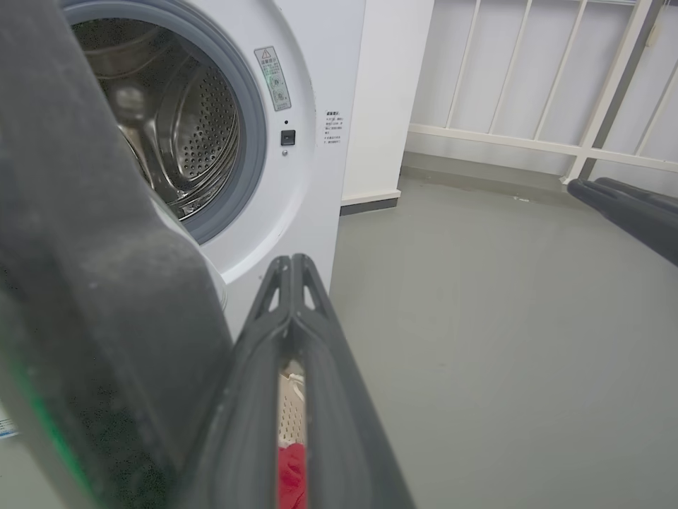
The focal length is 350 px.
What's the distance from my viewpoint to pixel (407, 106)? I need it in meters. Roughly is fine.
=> 1.27 m, roughly.
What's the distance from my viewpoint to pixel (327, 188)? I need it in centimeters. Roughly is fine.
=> Close to 57 cm.
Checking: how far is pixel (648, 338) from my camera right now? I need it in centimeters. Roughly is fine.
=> About 96 cm from the camera.
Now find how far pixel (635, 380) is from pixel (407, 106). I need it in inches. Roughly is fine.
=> Best guess: 40 in.
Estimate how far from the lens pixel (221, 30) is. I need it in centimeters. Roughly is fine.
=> The camera is 39 cm from pixel (221, 30).
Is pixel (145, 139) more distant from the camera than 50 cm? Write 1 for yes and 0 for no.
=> 1
